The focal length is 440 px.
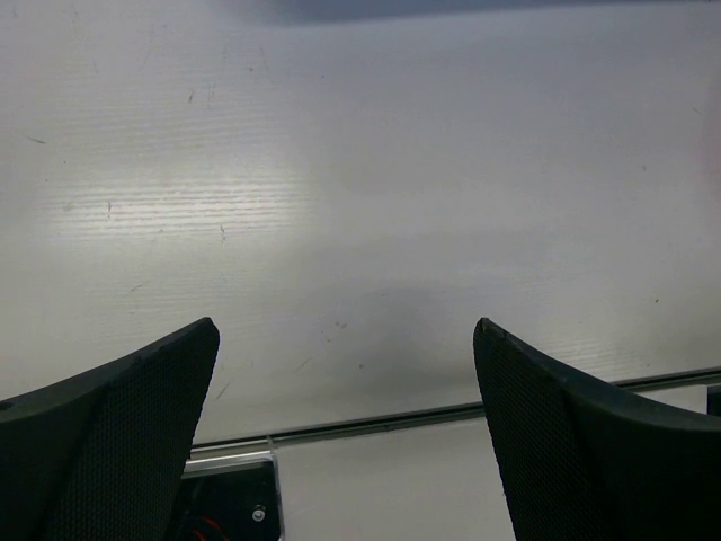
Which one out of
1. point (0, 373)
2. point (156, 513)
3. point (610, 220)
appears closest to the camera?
point (156, 513)

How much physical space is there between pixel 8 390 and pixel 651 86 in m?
0.587

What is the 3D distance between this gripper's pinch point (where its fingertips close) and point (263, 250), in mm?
215

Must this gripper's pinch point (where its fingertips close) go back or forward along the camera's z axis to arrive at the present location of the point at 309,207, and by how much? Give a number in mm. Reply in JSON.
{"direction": "forward", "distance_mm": 203}

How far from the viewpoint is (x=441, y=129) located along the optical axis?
363mm

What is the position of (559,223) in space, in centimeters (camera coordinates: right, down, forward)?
(17.4, -4.5, 38.6)

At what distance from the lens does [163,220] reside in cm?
33.6

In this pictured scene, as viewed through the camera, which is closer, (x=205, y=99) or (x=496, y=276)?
(x=205, y=99)

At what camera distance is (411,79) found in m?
0.356

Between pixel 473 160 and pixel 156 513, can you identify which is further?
pixel 473 160

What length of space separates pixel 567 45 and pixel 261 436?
0.418 metres

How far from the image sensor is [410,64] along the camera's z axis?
1.163ft

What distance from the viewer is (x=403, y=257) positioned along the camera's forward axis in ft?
1.205

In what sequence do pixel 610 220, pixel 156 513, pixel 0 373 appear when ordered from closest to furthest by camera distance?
pixel 156 513
pixel 0 373
pixel 610 220

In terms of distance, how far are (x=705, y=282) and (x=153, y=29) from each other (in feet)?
1.719

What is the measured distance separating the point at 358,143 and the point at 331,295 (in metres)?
0.124

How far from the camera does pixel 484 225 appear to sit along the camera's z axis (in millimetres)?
375

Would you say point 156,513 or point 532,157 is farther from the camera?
point 532,157

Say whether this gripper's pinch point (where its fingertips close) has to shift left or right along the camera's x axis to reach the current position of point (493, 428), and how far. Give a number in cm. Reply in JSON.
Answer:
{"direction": "right", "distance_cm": 4.3}

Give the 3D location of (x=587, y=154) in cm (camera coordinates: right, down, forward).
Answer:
(19.9, -10.5, 38.5)

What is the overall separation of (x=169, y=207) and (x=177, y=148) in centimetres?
4.5

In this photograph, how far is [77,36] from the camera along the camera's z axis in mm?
317

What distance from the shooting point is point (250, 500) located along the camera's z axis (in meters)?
0.365

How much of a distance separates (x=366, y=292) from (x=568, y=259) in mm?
183

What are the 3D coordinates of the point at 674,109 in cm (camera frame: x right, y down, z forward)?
(28.3, -14.9, 39.5)

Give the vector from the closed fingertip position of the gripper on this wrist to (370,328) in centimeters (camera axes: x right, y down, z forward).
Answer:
(1.4, 2.8, 21.9)

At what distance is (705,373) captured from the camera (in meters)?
0.428
